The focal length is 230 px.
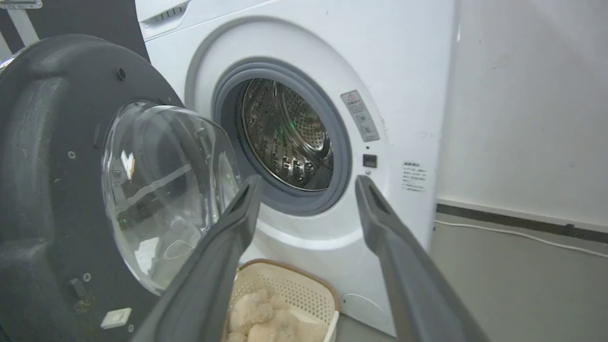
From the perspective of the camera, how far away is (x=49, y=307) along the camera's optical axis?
0.15 metres

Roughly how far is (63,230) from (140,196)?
0.309 ft

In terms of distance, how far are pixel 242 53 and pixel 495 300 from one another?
0.85m

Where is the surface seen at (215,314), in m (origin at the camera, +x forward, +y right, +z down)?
(0.062, -0.024, 0.039)

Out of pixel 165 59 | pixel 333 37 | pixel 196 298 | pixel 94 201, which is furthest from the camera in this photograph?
pixel 165 59

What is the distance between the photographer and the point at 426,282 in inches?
2.42

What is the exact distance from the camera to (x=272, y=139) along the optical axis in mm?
706

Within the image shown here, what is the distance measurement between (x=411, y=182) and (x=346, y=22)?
8.90 inches

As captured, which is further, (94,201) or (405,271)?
(94,201)

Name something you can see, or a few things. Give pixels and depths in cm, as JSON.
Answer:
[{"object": "plush toy", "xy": [257, 309], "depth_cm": 52.5}]

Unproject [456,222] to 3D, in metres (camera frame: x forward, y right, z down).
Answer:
(0.852, 0.566, 0.200)

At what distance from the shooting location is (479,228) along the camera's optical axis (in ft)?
2.66

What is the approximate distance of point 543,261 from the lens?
0.66 m

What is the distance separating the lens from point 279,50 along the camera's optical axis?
1.183 feet

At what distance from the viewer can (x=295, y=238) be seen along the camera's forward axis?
56.6 cm

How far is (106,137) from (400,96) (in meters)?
0.33

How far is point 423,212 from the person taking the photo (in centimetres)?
33.9

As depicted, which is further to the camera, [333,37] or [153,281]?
[333,37]
